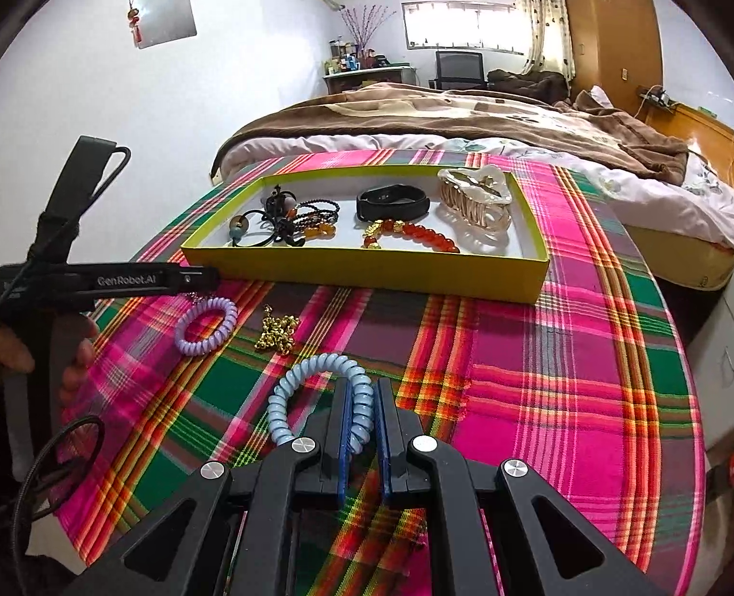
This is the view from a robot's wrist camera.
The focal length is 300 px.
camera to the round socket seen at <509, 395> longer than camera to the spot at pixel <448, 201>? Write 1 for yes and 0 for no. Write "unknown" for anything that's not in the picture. unknown
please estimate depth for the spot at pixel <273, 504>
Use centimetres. 5.2 cm
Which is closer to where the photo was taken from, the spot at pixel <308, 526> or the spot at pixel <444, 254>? the spot at pixel <308, 526>
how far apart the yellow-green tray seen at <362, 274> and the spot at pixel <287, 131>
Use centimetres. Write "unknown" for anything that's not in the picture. 79.8 cm
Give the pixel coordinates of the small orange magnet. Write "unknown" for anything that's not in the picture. unknown
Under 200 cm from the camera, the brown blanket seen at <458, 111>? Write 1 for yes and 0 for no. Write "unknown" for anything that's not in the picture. 1
